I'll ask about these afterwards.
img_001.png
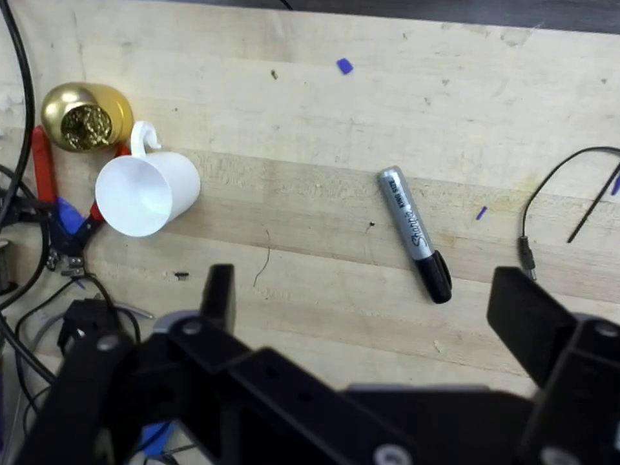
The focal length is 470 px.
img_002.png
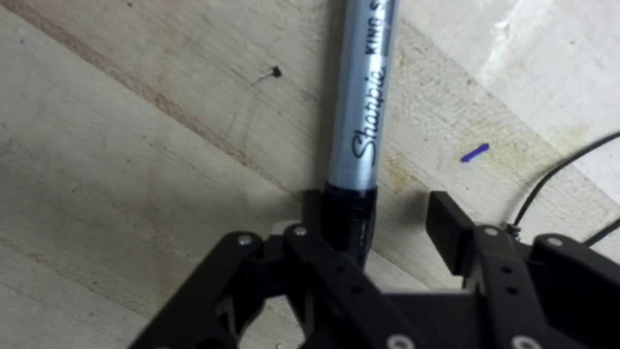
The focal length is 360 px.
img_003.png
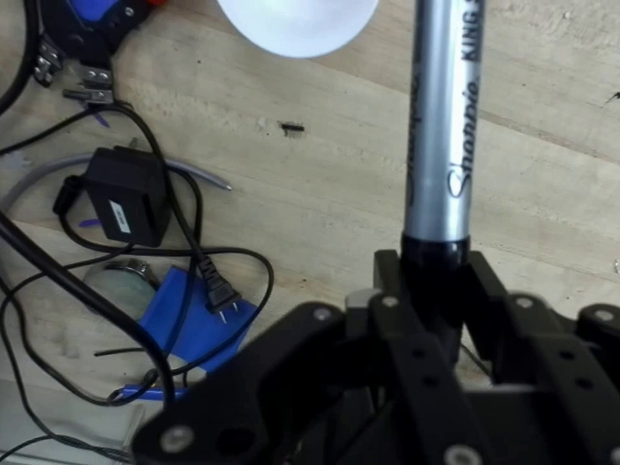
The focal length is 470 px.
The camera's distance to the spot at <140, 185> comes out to 0.296 m.
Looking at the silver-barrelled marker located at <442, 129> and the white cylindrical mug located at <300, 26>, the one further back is the white cylindrical mug.
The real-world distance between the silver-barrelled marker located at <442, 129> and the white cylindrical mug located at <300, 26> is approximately 0.104 m.
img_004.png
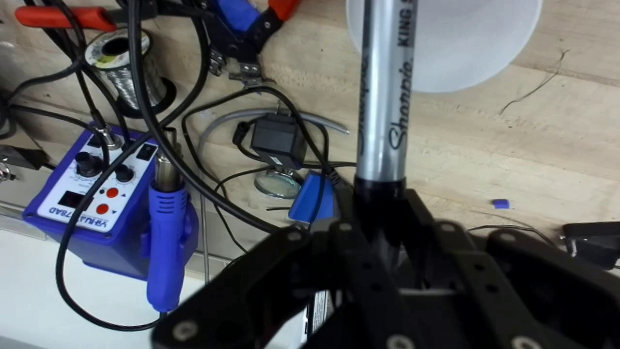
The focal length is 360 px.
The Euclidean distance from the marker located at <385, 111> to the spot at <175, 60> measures 0.243 m.
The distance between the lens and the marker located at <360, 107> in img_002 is 0.136 m.
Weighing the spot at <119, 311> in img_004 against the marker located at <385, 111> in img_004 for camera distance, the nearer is the marker located at <385, 111> in img_004.
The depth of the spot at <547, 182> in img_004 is 0.338 m.
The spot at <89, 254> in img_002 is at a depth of 0.165 m.
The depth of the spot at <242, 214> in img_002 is 0.167 m.
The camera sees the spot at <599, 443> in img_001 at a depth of 0.076 m.
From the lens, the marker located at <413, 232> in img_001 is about 0.444 m away.
